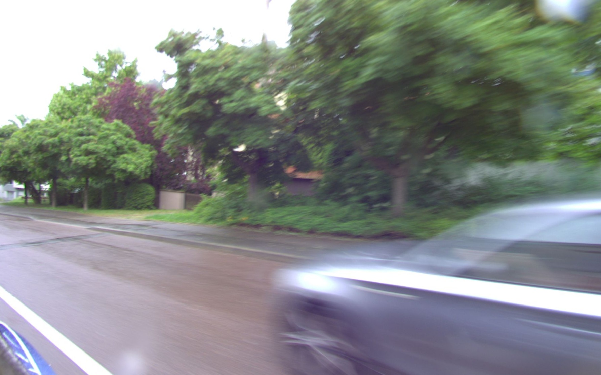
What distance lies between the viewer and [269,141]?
11252mm

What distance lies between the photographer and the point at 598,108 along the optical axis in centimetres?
829

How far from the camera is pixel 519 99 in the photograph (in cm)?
623

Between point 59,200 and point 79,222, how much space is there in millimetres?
16807

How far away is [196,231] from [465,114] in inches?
305

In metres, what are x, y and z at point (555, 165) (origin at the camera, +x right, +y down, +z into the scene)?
(6.50, -0.54, 8.74)

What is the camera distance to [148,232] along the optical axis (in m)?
9.93

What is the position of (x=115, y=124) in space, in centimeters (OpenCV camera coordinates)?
(-1113, -368, 1983)

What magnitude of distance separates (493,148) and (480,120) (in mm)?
893

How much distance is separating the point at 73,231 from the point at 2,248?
327 centimetres

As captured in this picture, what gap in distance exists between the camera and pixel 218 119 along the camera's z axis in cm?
862

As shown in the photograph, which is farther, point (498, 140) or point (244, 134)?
point (244, 134)

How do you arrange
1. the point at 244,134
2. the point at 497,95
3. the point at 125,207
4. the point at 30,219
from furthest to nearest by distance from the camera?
1. the point at 125,207
2. the point at 30,219
3. the point at 244,134
4. the point at 497,95

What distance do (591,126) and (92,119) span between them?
26.0 m

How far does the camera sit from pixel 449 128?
6583 mm

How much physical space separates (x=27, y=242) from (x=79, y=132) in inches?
386

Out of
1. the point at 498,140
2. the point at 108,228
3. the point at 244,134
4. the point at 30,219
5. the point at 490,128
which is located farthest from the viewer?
the point at 30,219

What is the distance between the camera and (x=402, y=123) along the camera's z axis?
6.37 metres

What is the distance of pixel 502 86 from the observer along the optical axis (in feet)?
18.9

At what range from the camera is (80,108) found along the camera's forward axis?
2358cm

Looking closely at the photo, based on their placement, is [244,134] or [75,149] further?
[75,149]

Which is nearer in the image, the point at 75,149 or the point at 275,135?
the point at 275,135

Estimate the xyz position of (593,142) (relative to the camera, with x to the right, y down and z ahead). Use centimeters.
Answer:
(687, -104, 806)
